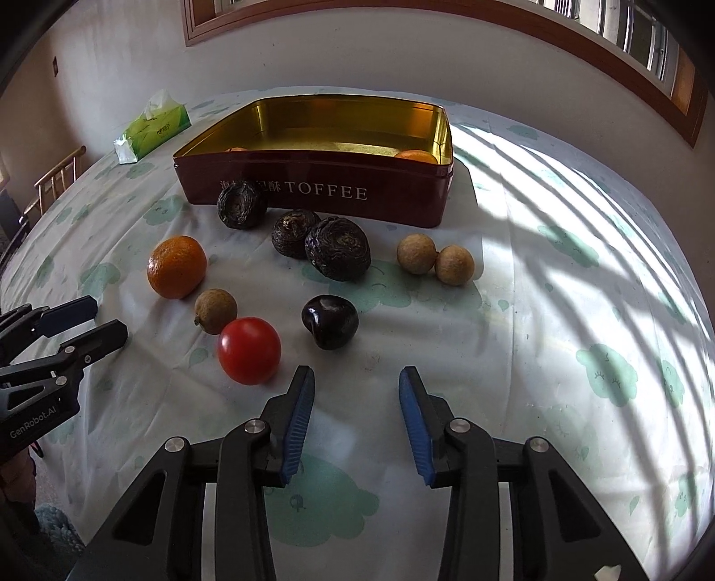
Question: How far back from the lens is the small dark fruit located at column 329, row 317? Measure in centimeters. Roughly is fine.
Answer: 12 centimeters

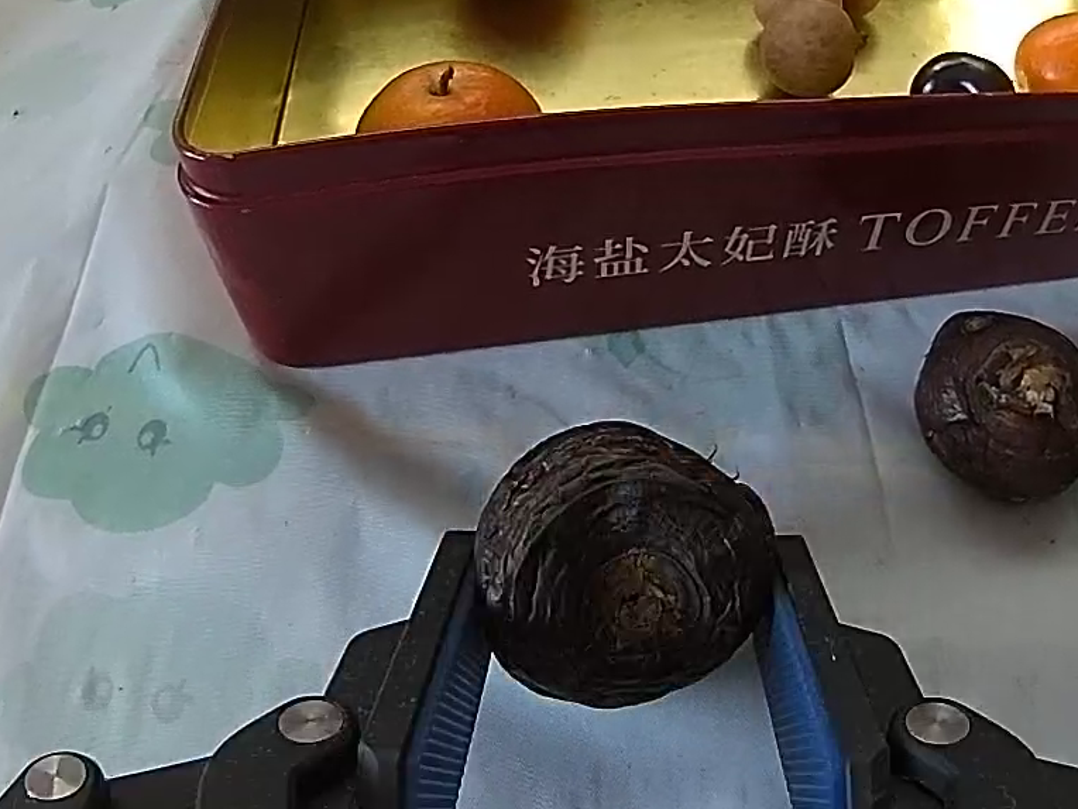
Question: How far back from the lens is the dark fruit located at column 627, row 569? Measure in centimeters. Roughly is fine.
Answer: 10 centimeters

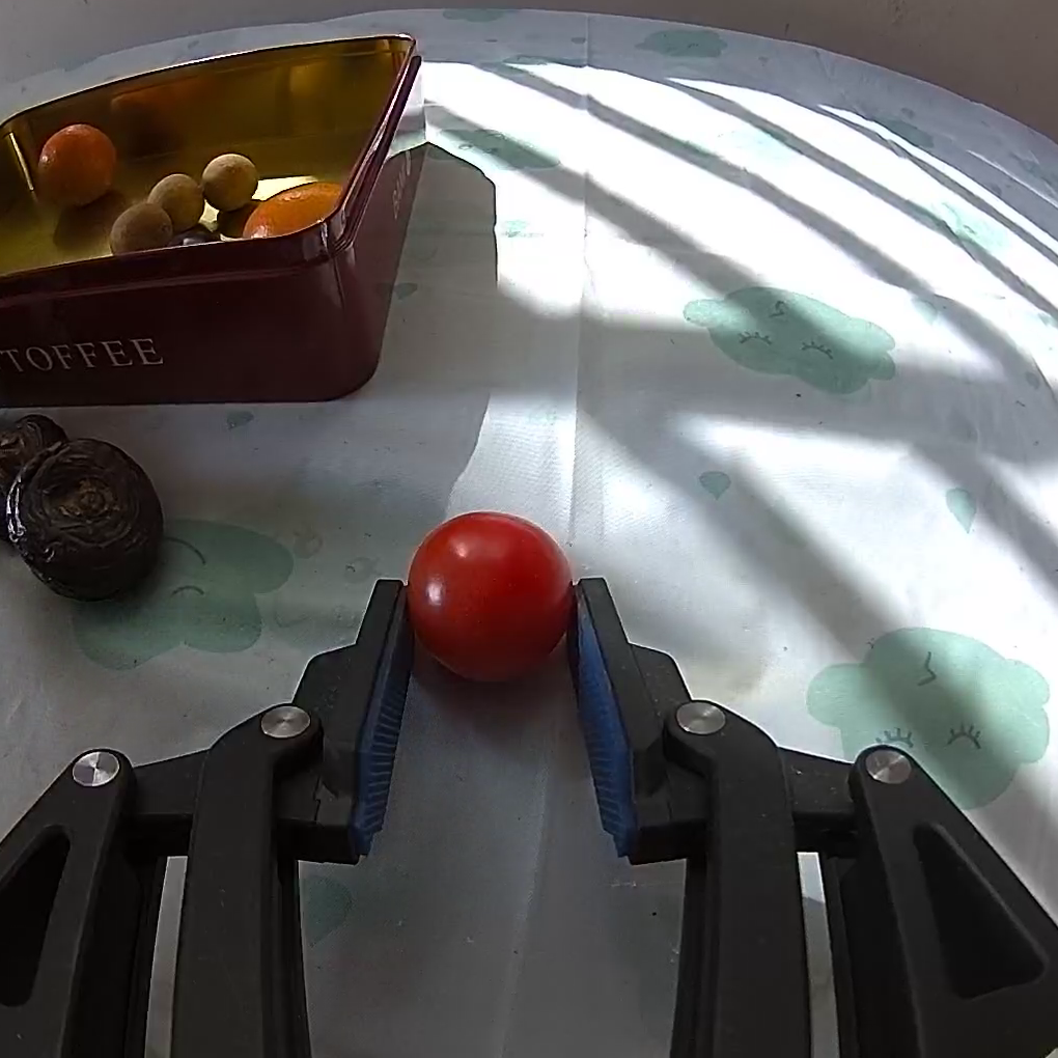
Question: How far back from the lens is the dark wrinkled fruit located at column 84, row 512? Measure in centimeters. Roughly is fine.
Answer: 12 centimeters

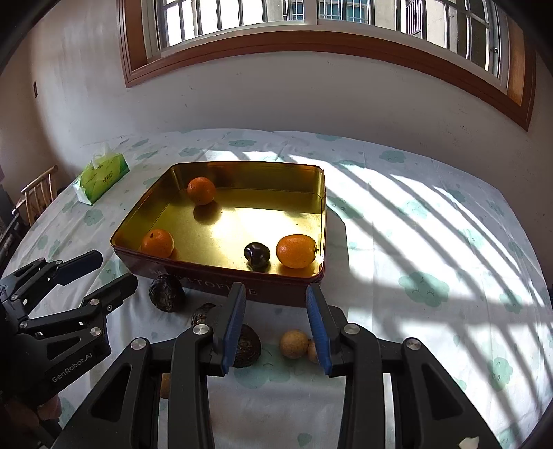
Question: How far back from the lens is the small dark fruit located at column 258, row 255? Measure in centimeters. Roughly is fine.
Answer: 21 centimeters

